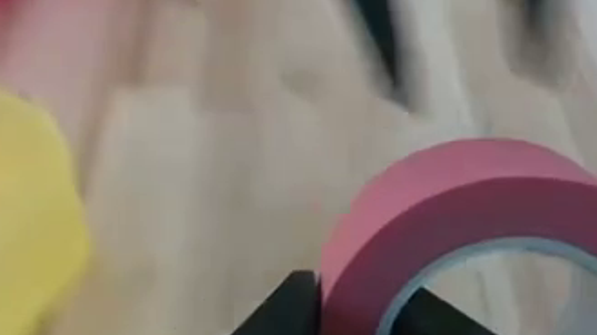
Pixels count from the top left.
> Is it the spot at pixel x=222, y=229 or the spot at pixel x=503, y=22 that's farther from the camera?
spot at pixel x=503, y=22
> Looking at this photo, what's the depth of the spot at pixel x=505, y=40? In centimetres, please. Digits only.
31.6
> How much is the distance from the spot at pixel x=222, y=229 to the spot at pixel x=596, y=120? In centimetres, please. Digits only.
18.1
> what is distance between the spot at pixel x=262, y=241 and the spot at pixel x=200, y=236
In centimetres, please. Digits only.
2.6
> The spot at pixel x=200, y=236 or the spot at pixel x=167, y=84, which one's closer?
spot at pixel x=200, y=236
> Give me the direct distance from the spot at pixel x=503, y=22 to the spot at pixel x=167, y=84. In centimetres, please. Digits only.
18.5
> how far away is the spot at pixel x=596, y=120 from the camera in this shot
In centimetres, please. Digits only.
27.7
